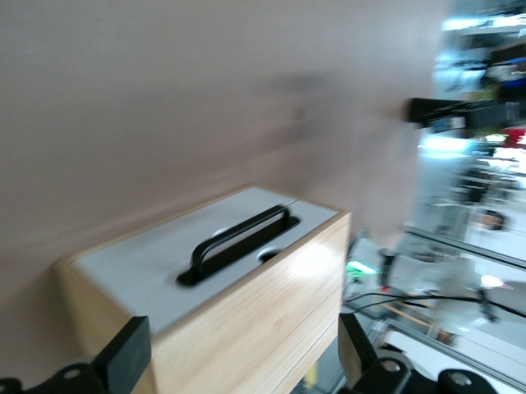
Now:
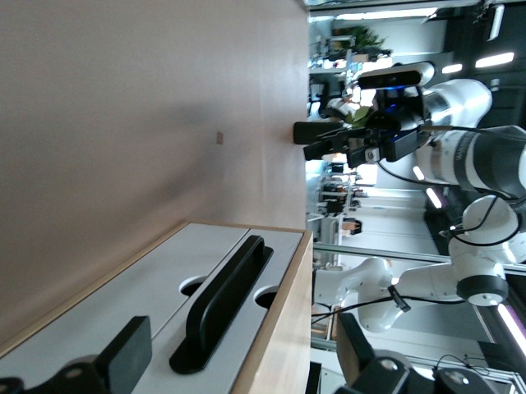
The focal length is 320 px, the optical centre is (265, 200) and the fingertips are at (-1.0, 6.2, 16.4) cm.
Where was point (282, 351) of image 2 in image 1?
[271, 299]
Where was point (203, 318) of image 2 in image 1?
[207, 256]
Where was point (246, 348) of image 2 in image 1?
[228, 283]
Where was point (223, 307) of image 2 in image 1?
[229, 253]
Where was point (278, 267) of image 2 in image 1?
[294, 235]
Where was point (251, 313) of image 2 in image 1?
[249, 262]
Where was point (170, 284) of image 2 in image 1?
[209, 230]
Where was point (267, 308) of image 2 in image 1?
[262, 262]
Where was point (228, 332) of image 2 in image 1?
[225, 270]
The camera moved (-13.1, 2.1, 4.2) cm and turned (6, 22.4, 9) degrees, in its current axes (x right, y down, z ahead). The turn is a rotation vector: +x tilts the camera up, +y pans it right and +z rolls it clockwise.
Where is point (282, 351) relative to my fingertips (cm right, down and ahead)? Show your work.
Match in image 1: (271, 299)
Lens distortion: small
With the camera's turn undone = (271, 299) rotated by (-6, -22.4, -9) degrees = (159, 353)
Parallax in x = 159 - 282 = -123 px
Pixels from centre = 159 - 265 = -106 px
Depth = (focal length * move right - pixels from centre * move ahead) / parallax = (320 * (-13.1) - (-106) * 4.2) / (-123) = (-4192 - (-445.2)) / (-123) = -3746.8 / (-123) = 30.5 cm
Right of the camera: about 1.6 cm
Down from the camera: about 14.5 cm
From the fingertips = (right, down, depth) - fingertips = (1.6, 14.5, 30.5) - (-1.0, 6.2, 16.4) = (2.6, 8.3, 14.1) cm
Would closing now pinch that exact spot? no
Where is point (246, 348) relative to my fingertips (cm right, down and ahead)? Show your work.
Match in image 1: (228, 283)
Lens distortion: small
With the camera's turn undone = (228, 283) rotated by (-6, -22.4, -9) degrees = (104, 350)
Parallax in x = 104 - 246 = -142 px
Pixels from centre = 104 - 265 = -161 px
Depth = (focal length * move right - pixels from centre * move ahead) / parallax = (320 * (-13.1) - (-161) * 4.2) / (-142) = (-4192 - (-676.2)) / (-142) = -3515.8 / (-142) = 24.8 cm
Right of the camera = (x - centre x) * depth / focal length = (246 - 265) * 24.8 / 320 = -1.5 cm
Down from the camera = (y - centre y) * depth / focal length = (348 - 200) * 24.8 / 320 = 11.5 cm
From the fingertips = (right, down, depth) - fingertips = (-1.5, 11.5, 24.8) - (-1.0, 6.2, 16.4) = (-0.5, 5.3, 8.4) cm
Would closing now pinch that exact spot? no
